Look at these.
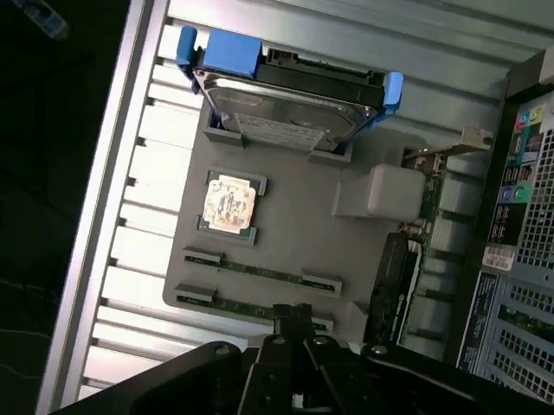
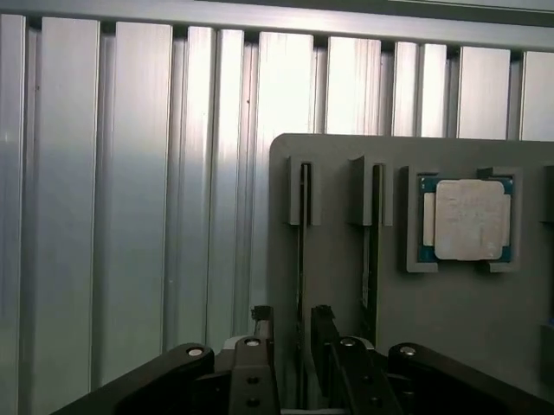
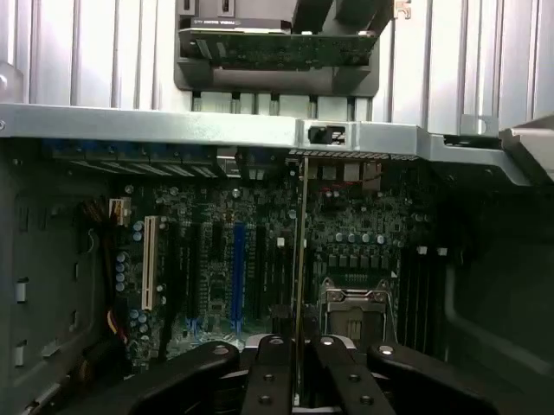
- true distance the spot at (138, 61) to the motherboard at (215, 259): 8.3 in
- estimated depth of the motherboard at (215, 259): 13.0 in
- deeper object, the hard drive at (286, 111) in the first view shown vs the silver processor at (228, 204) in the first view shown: The silver processor
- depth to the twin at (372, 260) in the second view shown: 6.8 in
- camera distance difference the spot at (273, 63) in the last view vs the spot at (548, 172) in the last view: 4.8 in
